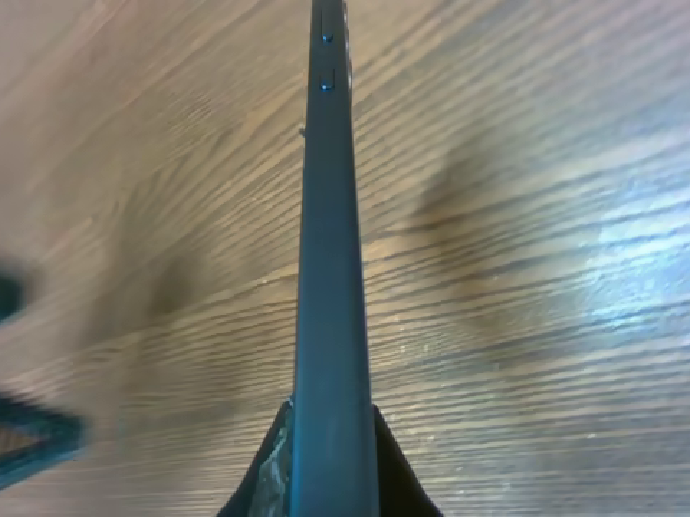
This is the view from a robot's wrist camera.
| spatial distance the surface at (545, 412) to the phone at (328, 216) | 0.16 m |
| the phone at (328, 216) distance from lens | 0.09 m |
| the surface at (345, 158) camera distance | 0.10 m |
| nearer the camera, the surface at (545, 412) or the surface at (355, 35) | the surface at (545, 412) |
